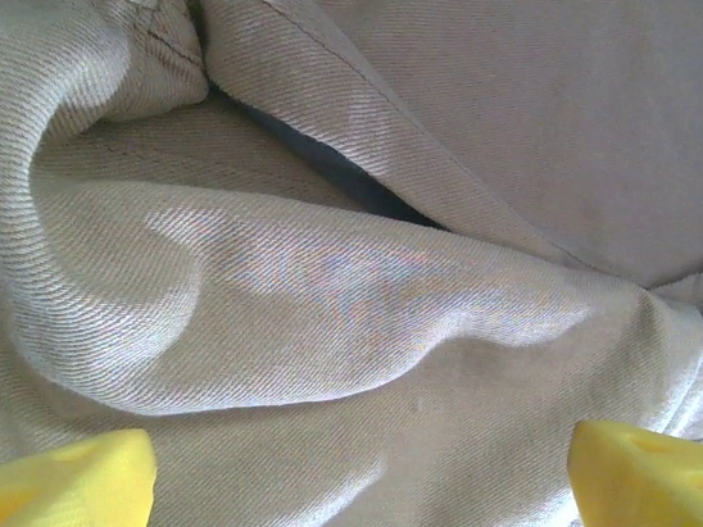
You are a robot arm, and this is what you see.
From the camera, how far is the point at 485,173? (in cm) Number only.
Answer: 20.3
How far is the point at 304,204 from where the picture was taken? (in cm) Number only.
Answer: 13.5
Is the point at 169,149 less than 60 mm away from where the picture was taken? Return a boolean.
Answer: false
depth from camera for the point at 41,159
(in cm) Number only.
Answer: 12.3
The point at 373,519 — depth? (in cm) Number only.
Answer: 18.0
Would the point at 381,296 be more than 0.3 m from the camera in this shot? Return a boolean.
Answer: false
